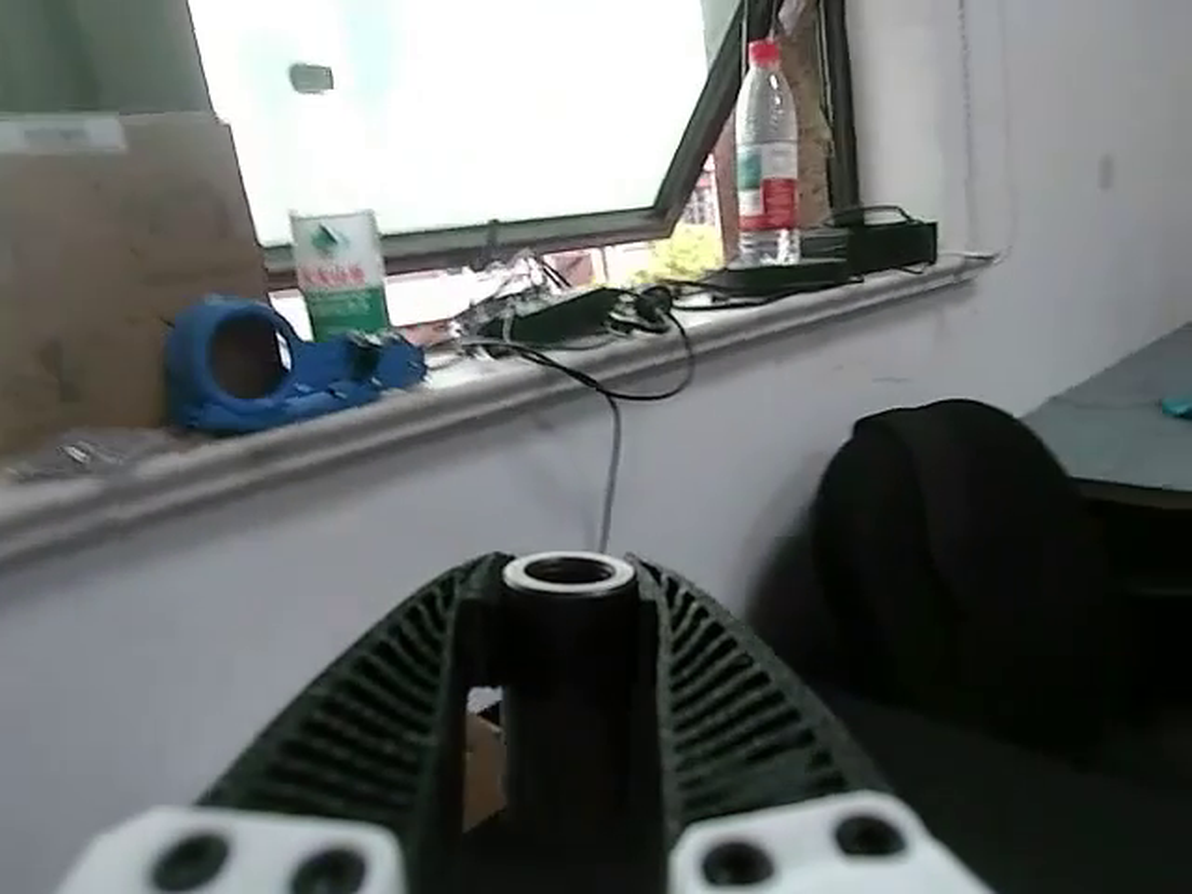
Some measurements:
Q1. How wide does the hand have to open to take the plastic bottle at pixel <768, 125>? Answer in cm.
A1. Around 5.8 cm

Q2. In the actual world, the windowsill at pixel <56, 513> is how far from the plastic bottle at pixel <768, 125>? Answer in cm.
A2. Around 68.0 cm

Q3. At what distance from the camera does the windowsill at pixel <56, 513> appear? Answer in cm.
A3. Around 47.1 cm

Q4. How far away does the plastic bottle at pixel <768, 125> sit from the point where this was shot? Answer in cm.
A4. Around 82.3 cm

